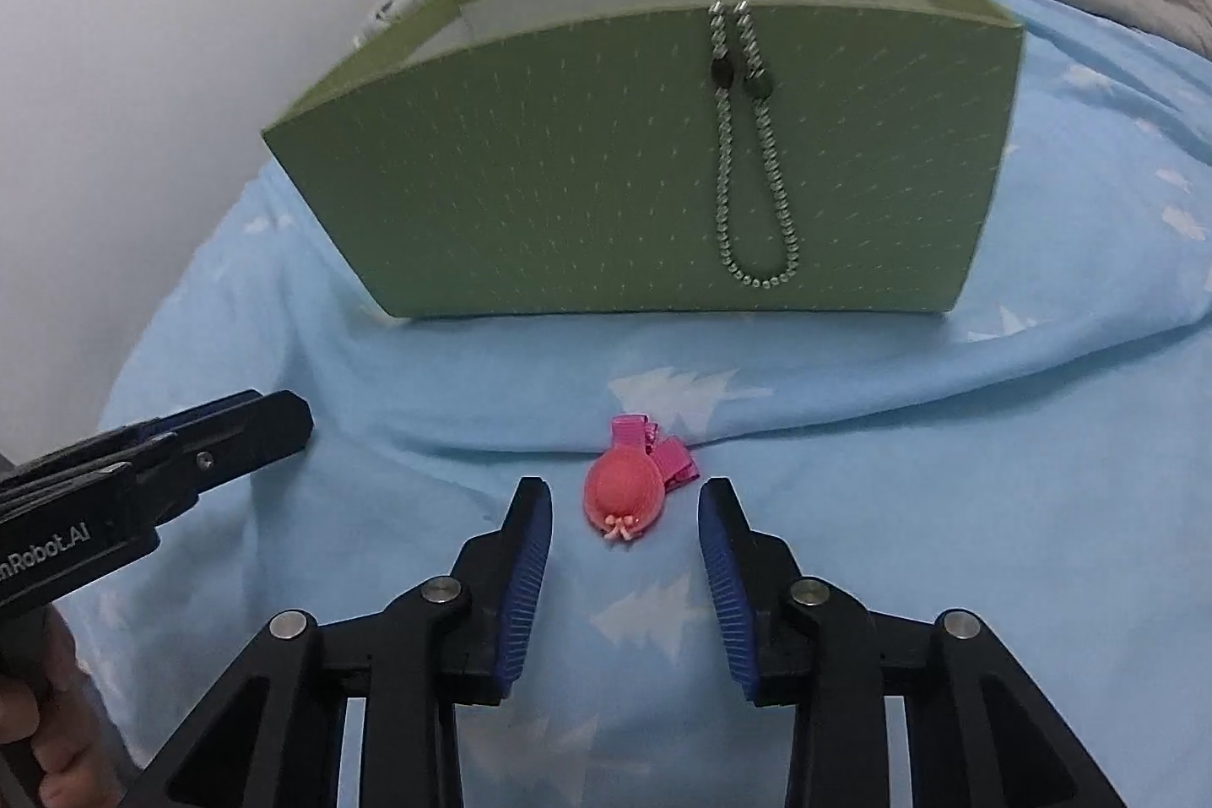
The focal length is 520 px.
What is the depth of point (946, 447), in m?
0.13
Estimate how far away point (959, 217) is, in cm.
12.5
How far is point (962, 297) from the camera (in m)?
0.16
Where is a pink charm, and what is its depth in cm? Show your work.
Pixel: (629, 479)
Opposite edges: (588, 519), (664, 438)
Apparent size = √((664 − 588)² + (519 − 438)²) = 111 px
True size ≈ 3.1 cm
Depth = focal length × true size / apparent size = 520 × 3.1 / 111 = 14.5 cm
